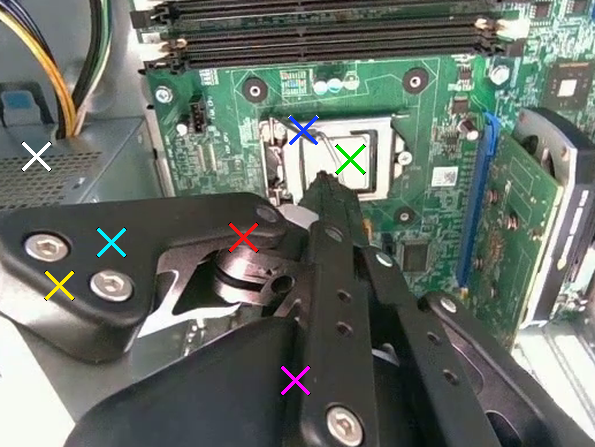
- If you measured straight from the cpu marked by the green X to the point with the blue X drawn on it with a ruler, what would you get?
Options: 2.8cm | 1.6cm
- 2.8cm
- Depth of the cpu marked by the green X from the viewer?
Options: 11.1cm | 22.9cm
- 22.9cm
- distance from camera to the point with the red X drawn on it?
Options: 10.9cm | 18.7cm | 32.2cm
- 10.9cm
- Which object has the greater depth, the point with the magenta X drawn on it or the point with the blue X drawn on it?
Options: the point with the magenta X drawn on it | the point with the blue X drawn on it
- the point with the blue X drawn on it
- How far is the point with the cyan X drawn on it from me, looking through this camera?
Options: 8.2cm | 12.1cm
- 8.2cm
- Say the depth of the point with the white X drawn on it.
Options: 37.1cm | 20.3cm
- 20.3cm
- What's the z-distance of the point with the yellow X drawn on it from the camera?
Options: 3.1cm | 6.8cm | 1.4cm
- 6.8cm
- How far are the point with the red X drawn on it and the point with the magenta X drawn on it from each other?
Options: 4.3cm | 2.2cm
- 4.3cm
